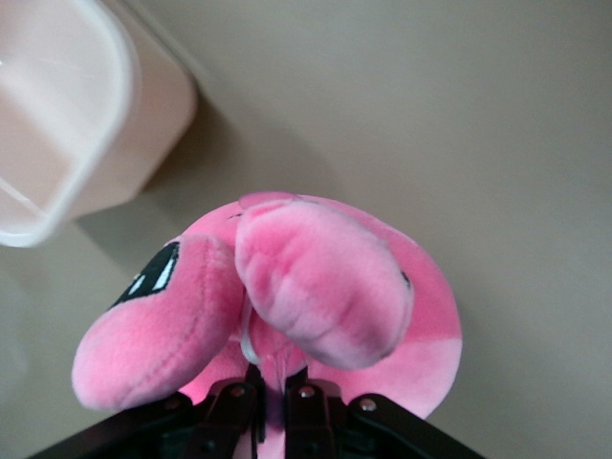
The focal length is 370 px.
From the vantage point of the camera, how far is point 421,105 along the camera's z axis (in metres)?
0.355

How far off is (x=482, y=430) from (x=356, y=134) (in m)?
0.354

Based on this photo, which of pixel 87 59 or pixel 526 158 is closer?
pixel 526 158

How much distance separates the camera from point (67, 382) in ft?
1.845

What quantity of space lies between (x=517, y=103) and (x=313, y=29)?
8.11 inches

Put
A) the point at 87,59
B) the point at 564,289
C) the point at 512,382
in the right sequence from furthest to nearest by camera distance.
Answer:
1. the point at 87,59
2. the point at 512,382
3. the point at 564,289

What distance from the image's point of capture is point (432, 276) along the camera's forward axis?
173 millimetres

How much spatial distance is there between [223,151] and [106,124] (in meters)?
0.145

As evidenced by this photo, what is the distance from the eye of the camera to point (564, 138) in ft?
1.081

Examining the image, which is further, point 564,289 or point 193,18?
point 193,18

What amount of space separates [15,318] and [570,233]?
0.741 meters

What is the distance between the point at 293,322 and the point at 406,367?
69mm

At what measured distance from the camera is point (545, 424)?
0.390 metres

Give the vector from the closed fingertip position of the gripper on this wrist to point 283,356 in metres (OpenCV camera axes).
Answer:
(0.002, -0.015, -0.032)

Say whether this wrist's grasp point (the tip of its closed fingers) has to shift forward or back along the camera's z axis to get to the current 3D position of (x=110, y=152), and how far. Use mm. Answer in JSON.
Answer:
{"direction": "forward", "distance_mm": 139}

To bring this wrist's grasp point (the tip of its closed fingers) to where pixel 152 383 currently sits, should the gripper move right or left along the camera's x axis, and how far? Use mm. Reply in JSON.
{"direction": "left", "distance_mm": 33}

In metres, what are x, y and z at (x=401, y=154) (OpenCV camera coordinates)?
(0.092, -0.076, 0.369)

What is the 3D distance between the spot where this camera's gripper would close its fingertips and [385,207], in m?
0.253

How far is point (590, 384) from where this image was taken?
1.212 feet

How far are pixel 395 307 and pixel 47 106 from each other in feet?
1.745

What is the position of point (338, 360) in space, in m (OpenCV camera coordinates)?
(0.009, 0.039, 0.113)

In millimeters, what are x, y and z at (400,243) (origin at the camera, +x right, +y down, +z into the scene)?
(45, 6, 181)

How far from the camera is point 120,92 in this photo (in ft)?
0.909

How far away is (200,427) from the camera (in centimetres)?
9.5

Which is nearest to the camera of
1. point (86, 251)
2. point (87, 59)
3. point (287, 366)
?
point (287, 366)

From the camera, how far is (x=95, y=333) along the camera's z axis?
4.49 inches
